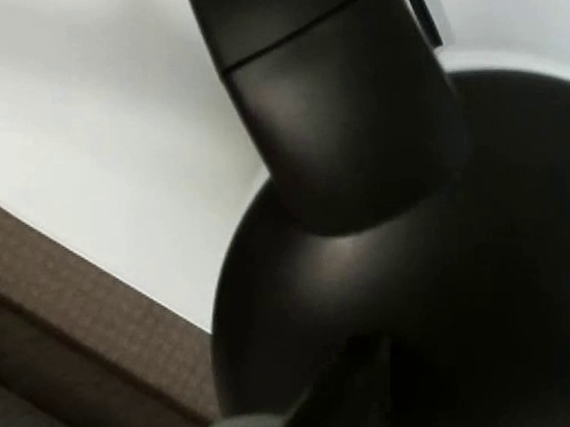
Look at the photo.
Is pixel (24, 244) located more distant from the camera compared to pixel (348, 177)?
Yep
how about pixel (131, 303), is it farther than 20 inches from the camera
Yep
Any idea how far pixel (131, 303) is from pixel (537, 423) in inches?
Around 42.3 inches
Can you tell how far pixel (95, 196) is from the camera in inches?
Around 15.4 inches
